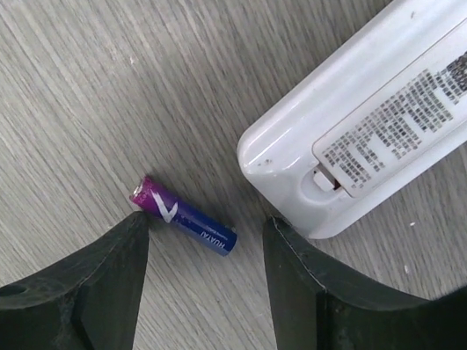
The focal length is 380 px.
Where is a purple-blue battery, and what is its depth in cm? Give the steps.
Location: (151, 195)
Edge pixels: (137, 187), (232, 248)
Apparent size = √((232 − 137)² + (248 − 187)²) = 113 px
Real size ≈ 4.3 cm
Depth = focal length × real size ÷ apparent size = 380 × 4.3 ÷ 113 = 14.5 cm
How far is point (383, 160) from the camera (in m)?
0.11
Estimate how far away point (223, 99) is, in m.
0.13
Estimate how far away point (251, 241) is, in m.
0.15
